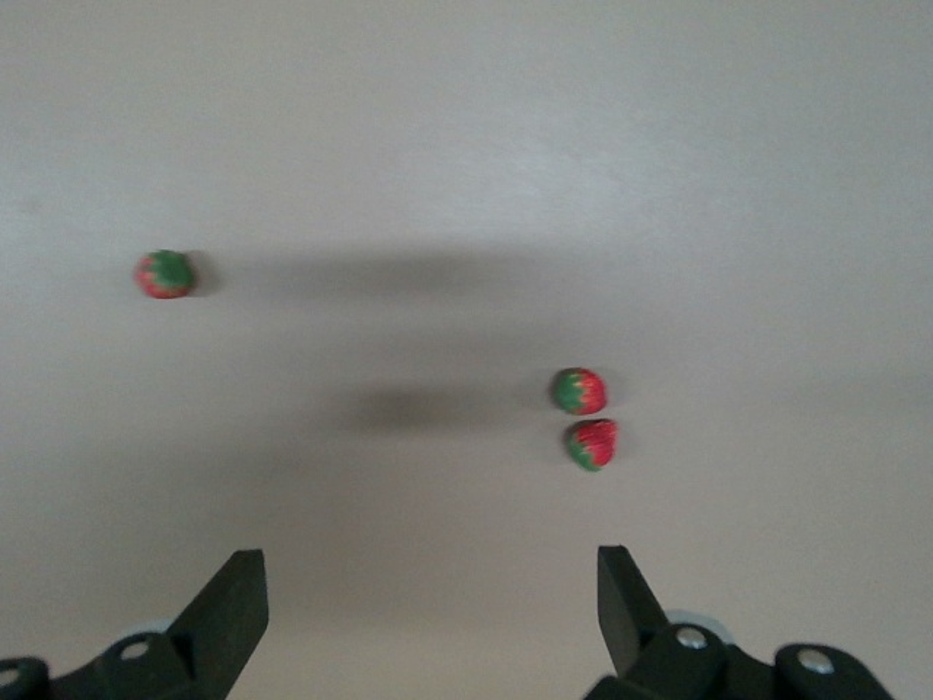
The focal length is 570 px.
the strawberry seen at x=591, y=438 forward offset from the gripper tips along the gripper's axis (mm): 219
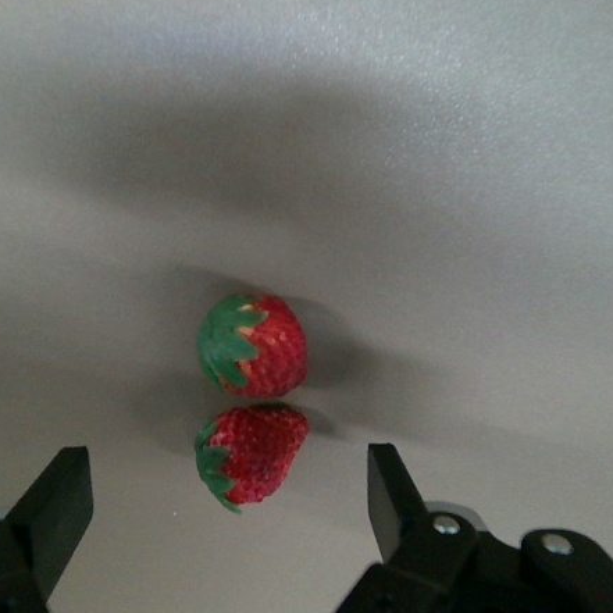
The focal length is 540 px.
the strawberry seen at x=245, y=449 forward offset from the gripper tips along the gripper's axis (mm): 8
